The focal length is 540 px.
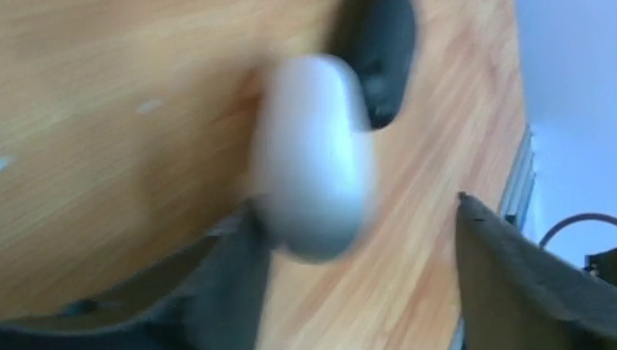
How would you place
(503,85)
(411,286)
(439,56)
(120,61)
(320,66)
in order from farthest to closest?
1. (503,85)
2. (439,56)
3. (411,286)
4. (320,66)
5. (120,61)

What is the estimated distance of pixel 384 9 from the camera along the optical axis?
0.188 metres

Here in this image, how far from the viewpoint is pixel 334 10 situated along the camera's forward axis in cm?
19.9

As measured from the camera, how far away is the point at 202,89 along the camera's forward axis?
0.457 feet

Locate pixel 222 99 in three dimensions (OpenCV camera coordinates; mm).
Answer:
(-22, -20, 146)

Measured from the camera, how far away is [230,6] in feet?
0.486

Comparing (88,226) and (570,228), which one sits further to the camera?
(570,228)

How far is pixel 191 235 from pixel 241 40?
0.056 m

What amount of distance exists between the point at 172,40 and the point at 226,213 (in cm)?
4.6

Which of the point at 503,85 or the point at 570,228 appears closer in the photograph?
the point at 503,85

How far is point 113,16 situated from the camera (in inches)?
4.55

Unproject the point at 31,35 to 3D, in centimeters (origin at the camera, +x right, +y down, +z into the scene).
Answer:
(-4.9, -2.5, 10.1)

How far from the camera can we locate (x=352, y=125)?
14.4 centimetres

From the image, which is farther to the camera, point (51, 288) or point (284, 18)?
point (284, 18)

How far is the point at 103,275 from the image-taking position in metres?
0.115

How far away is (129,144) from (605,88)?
624 mm

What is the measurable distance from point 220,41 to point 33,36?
0.171ft

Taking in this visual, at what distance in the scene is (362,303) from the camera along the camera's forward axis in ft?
0.724

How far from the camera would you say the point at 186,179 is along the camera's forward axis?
135 mm

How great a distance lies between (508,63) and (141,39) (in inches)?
18.84

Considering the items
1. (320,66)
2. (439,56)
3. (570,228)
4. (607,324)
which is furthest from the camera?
(570,228)

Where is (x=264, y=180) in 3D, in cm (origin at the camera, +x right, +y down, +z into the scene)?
(-1.1, 0.1, 13.6)

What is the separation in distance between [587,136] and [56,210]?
26.02 inches
